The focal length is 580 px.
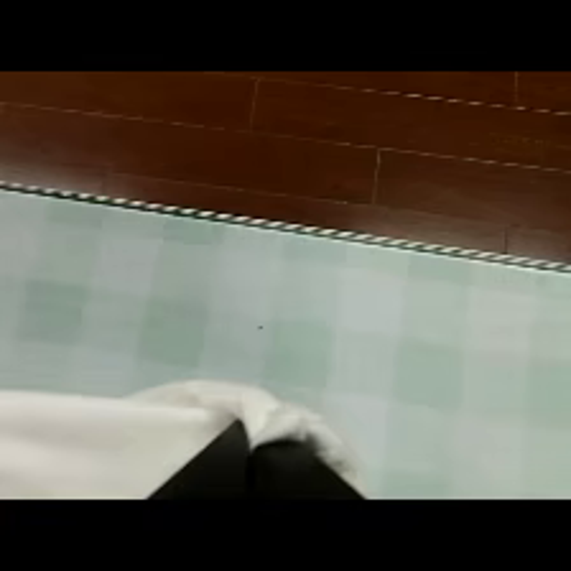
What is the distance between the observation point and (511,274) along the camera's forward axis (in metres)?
0.38

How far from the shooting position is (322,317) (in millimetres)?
374

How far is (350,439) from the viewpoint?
35.4cm

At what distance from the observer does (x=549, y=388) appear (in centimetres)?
35.9

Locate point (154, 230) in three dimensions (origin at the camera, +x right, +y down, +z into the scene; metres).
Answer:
(-0.063, -0.059, 0.391)

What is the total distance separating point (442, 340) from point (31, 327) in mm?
262

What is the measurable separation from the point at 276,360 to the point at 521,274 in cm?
16.9

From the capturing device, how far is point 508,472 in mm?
344

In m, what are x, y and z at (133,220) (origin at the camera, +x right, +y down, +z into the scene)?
(-0.077, -0.066, 0.393)

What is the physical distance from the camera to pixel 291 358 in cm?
36.7

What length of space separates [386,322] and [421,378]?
0.04 metres

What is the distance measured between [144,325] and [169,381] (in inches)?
1.61

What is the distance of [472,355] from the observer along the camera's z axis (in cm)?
36.6

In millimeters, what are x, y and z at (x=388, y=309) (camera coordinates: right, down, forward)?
(90, -6, 375)

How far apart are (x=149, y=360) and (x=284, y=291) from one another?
3.82 inches

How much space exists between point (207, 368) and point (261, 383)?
35 millimetres

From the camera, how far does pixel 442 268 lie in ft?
1.25

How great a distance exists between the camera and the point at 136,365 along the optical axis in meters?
0.37
